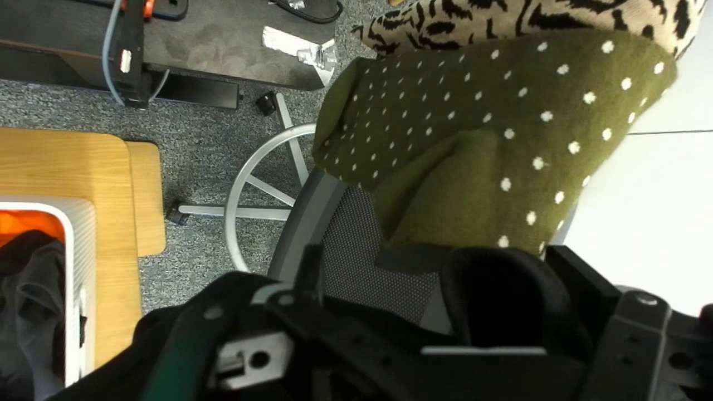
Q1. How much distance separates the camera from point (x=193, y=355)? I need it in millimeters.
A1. Looks like 90 mm.

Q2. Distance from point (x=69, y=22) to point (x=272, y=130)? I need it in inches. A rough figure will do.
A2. approx 35 in

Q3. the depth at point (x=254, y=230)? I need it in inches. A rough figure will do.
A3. About 49 in.

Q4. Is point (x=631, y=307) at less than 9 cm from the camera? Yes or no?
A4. no

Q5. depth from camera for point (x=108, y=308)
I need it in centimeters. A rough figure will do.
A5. About 52 cm from the camera.

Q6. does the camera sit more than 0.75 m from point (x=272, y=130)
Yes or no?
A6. yes

